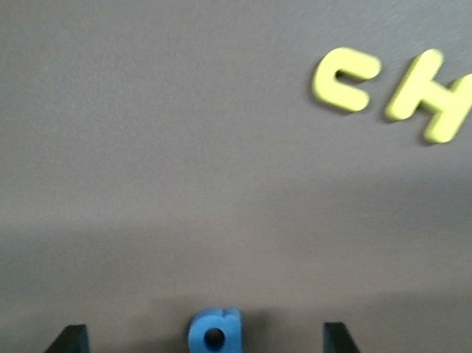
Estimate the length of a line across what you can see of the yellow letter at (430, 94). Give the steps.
Physical size ≈ 3.1 cm
Edge pixels: (404, 78), (466, 115)
Size in the image = √((466 − 404)² + (115 − 78)²) = 72 px
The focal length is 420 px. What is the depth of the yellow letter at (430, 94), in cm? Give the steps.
Depth = focal length × physical size ÷ size in the image = 420 × 3.1 ÷ 72 = 18.1 cm
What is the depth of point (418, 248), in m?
0.192
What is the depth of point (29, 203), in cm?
19.2
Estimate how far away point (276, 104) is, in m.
0.187
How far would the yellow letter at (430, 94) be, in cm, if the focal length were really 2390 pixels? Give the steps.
Depth = focal length × physical size ÷ size in the image = 2390 × 3.1 ÷ 72 = 102.9 cm
